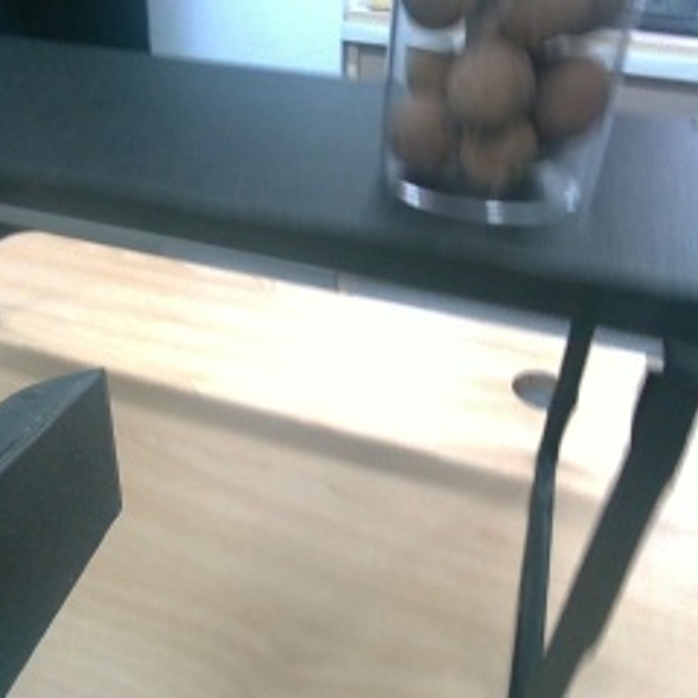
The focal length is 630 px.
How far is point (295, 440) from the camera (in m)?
0.408
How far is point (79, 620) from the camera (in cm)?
28.9
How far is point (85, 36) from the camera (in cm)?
138.6
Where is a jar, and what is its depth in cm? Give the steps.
Pixel: (504, 65)
Edges: (385, 111), (609, 111)
Apparent span = 609 - 385 = 224 px
Physical span ~ 6.3 cm
Distance from the camera = focal length * physical span / apparent span = 630 * 6.3 / 224 = 17.7 cm
